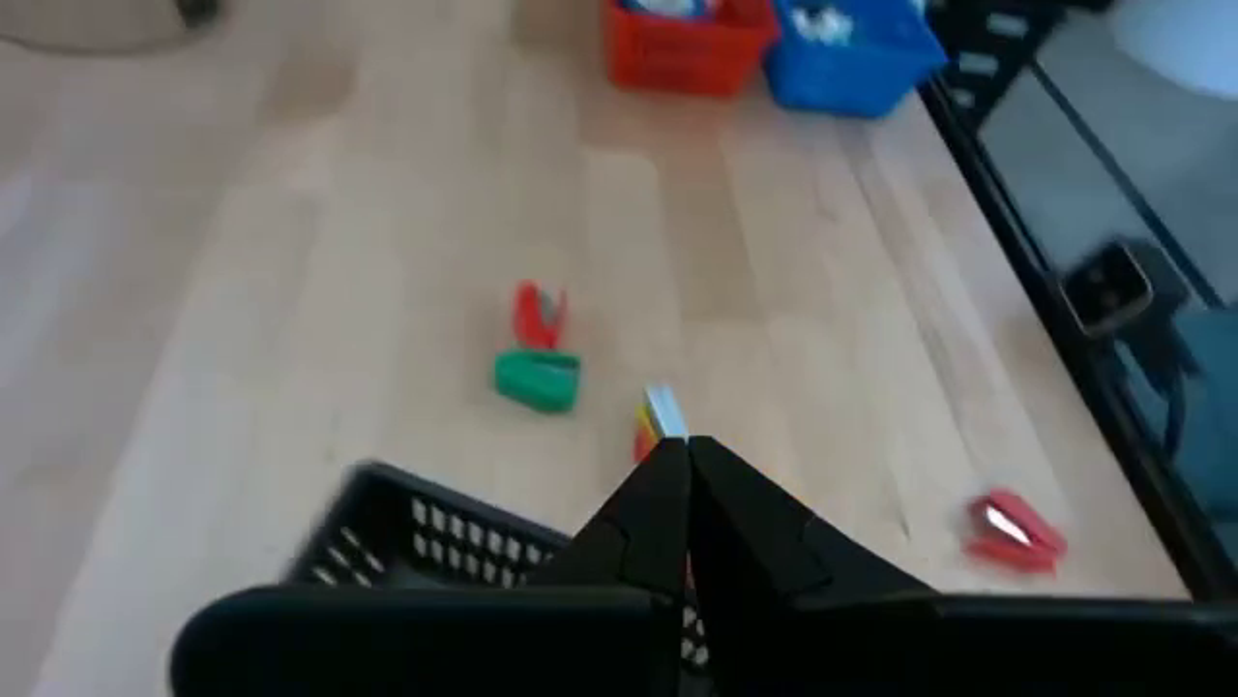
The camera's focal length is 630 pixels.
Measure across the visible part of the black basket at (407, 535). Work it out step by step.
Physical size: about 7.3 cm
Opposite edges: (322, 523), (560, 533)
Size in the image = sqrt((560 - 322)^2 + (533 - 523)^2) = 238 px
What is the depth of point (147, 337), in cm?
26.7
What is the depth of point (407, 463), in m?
0.258
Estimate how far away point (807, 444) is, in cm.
30.0
